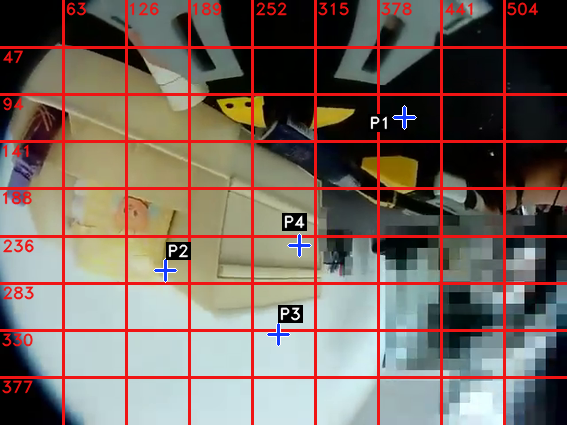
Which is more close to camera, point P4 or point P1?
point P1
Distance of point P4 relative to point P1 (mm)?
151
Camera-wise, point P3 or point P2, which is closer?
point P2
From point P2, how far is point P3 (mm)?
382
